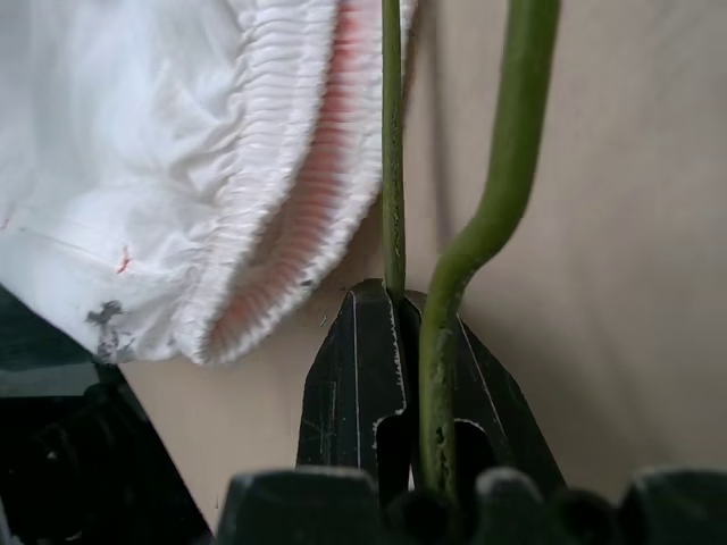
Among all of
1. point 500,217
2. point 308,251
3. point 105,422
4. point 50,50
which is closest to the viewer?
point 500,217

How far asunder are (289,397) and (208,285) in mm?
37

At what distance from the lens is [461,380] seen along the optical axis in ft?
0.217

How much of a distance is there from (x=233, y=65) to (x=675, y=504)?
0.108 meters

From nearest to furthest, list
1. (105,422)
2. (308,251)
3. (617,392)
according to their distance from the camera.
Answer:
(617,392) → (308,251) → (105,422)

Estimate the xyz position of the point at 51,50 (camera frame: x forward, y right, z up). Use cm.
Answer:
(19.3, -13.3, 9.4)

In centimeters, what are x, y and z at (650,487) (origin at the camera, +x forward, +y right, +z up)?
(4.5, 2.9, -2.2)

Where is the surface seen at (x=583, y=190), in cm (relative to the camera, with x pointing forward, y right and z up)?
(7.8, 3.9, 1.4)

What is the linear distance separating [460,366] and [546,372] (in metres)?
0.025

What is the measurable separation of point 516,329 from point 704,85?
0.048 metres

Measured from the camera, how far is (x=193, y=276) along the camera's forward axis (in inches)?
4.09

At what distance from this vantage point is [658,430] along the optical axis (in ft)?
0.241

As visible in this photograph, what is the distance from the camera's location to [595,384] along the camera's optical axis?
0.257 feet

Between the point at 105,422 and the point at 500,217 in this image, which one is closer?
the point at 500,217

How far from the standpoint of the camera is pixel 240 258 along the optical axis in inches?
3.80

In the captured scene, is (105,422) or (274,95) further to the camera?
(105,422)

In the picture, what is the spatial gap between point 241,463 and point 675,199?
0.131m

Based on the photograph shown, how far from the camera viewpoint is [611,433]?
7.7 centimetres

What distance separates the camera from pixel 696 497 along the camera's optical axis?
44 mm

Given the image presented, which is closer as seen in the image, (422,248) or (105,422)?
(422,248)

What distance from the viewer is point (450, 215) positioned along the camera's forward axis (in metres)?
0.091

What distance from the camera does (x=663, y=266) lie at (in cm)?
7.2
